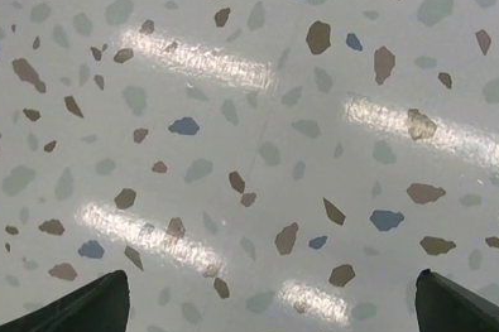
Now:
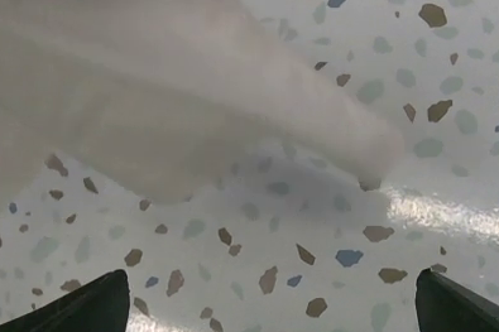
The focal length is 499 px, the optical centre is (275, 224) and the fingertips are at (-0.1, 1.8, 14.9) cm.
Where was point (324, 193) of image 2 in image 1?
[364, 138]
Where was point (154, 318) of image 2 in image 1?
[149, 272]
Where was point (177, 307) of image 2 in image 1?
[176, 261]
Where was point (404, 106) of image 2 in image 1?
[477, 32]
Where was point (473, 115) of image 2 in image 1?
out of view
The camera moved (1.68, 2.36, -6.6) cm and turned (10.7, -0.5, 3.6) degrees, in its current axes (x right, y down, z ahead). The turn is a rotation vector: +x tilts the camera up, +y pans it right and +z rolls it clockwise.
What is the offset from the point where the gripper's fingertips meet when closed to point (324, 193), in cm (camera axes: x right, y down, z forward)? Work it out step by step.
Same point in image 1: (364, 138)
Lens distortion: small
Corrected for the turn = (364, 138) rotated by (-10.7, 0.5, -3.6) degrees = (365, 226)
Disparity in x = 365 - 324 = 41 px
Pixels from centre = 365 - 275 = 90 px
Depth = (focal length * move right - pixels from centre * move ahead) / disparity = (499 * 1.68 - 90 * (-6.6)) / 41 = (838.32 - (-594)) / 41 = 1432.32 / 41 = 34.9 cm
Right of the camera = (x - centre x) * depth / focal length = (324 - 275) * 34.9 / 499 = 3.4 cm
Down from the camera = (y - centre y) * depth / focal length = (193 - 224) * 34.9 / 499 = -2.2 cm
Offset = (right, down, depth) - fingertips = (3.4, -2.2, 34.9) - (-0.1, 1.8, 14.9) = (3.5, -4.0, 20.0) cm
Would closing now pinch that exact spot? no
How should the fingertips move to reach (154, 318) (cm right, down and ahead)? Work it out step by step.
Same point in image 1: (149, 272)
Lens distortion: small
Corrected for the turn = (149, 272) rotated by (-10.7, 0.5, -3.6) degrees = (155, 377)
Disparity in y = 377 - 318 = 59 px
Pixels from centre = 377 - 224 = 153 px
Depth = (focal length * move down - pixels from centre * move ahead) / disparity = (499 * 2.36 - 153 * (-6.6)) / 59 = (1177.64 - (-1009.8)) / 59 = 2187.44 / 59 = 37.1 cm
Right of the camera = (x - centre x) * depth / focal length = (154 - 275) * 37.1 / 499 = -9.0 cm
Down from the camera = (y - centre y) * depth / focal length = (318 - 224) * 37.1 / 499 = 7.0 cm
Offset = (right, down, depth) - fingertips = (-9.0, 7.0, 37.1) - (-0.1, 1.8, 14.9) = (-8.9, 5.2, 22.2) cm
Would closing now pinch that exact spot? no
